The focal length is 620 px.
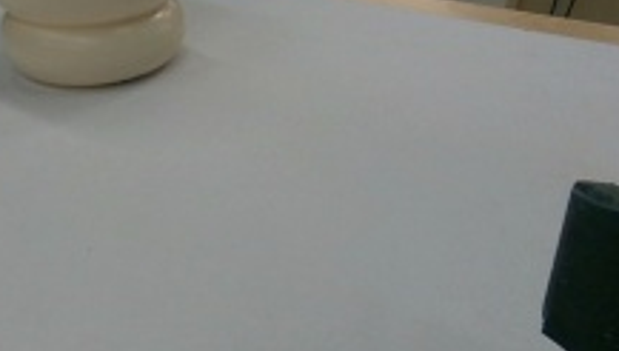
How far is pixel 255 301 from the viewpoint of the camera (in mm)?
195

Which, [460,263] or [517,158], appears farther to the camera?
[517,158]

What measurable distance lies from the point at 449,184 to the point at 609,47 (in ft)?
0.628

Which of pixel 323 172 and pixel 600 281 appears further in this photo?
pixel 323 172

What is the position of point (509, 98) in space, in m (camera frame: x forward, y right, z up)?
(0.331, 0.096, 0.037)

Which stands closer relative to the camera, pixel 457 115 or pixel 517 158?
pixel 517 158

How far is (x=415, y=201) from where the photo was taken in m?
0.248

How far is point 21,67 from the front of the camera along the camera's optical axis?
0.314 meters

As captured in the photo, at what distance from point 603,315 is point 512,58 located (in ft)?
1.025

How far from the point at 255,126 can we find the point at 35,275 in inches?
5.15

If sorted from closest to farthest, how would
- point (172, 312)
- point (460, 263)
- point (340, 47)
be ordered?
point (172, 312) → point (460, 263) → point (340, 47)

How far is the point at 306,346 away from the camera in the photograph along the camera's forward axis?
180mm

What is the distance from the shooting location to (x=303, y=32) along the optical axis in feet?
1.317

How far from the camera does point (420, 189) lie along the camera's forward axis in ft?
0.840

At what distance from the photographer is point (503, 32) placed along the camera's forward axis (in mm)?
410

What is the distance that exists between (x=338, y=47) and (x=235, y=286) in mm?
220

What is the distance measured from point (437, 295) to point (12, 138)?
0.195 meters

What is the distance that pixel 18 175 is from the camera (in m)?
0.244

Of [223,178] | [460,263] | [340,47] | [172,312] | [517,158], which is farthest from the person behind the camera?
[340,47]

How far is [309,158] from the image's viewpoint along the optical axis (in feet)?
0.889

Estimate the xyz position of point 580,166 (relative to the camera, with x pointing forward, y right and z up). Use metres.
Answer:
(0.275, 0.107, 0.003)

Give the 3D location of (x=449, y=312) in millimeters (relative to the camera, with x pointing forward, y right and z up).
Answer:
(198, 42, -42)
